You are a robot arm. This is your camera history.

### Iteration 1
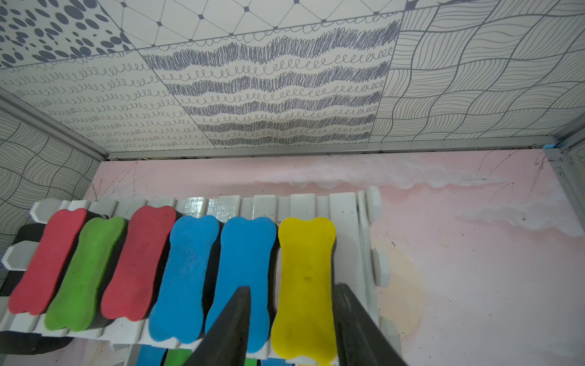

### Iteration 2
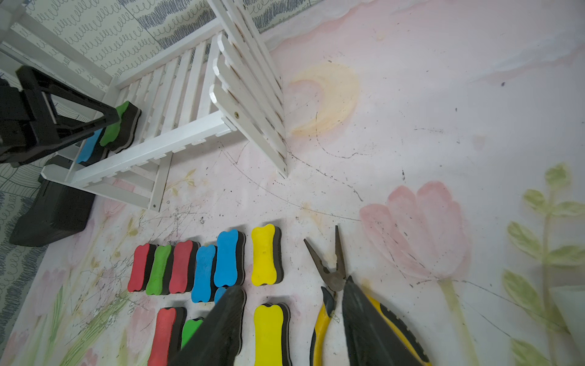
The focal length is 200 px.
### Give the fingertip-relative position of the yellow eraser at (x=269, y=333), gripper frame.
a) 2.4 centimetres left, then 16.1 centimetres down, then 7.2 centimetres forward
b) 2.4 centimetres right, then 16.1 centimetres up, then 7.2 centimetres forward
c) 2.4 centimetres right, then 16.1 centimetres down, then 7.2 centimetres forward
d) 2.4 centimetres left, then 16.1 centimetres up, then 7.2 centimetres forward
a

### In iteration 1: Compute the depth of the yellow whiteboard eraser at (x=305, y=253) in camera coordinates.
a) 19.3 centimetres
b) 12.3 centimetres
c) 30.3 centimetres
b

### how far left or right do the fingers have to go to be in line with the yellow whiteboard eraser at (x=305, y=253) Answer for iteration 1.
0.9 centimetres right.

